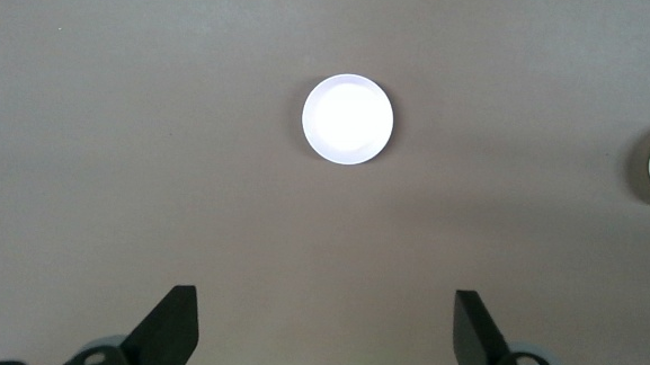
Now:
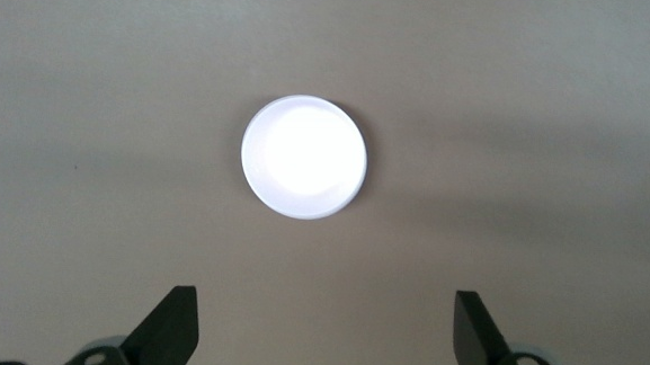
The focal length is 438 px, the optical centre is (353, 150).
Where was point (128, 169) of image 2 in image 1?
[213, 134]
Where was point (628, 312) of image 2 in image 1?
[591, 237]
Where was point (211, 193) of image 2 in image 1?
[275, 151]
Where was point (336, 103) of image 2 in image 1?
[372, 79]
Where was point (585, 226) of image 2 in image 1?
[557, 171]
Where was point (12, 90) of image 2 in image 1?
[127, 76]
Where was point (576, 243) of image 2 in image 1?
[551, 185]
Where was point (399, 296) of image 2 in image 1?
[418, 228]
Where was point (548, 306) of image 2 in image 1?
[531, 234]
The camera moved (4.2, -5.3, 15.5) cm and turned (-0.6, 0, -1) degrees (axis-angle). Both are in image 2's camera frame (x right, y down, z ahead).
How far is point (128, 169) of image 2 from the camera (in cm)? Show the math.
Match in image 1: (213, 134)
Lens distortion: small
Without the rotation = (213, 134) rotated by (0.6, 0, 1) degrees = (213, 127)
Shift in x = 213 - 128 = 85 px
Pixels from centre = 213 - 353 = -140 px
Depth = (focal length × move right - pixels from centre × move ahead) / shift = (438 × 4.2 - (-140) × 15.5) / 85 = (1839.6 - (-2170)) / 85 = 4009.6 / 85 = 47.2 cm
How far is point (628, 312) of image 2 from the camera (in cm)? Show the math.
Match in image 1: (591, 237)
Lens distortion: small
Without the rotation = (591, 237) rotated by (0.6, 0, 1) degrees = (589, 236)
Shift in y = 236 - 312 = -76 px
Pixels from centre = 236 - 150 = 86 px
Depth = (focal length × move down - pixels from centre × move ahead) / shift = (438 × (-5.3) - 86 × 15.5) / (-76) = (-2321.4 - 1333) / (-76) = -3654.4 / (-76) = 48.1 cm
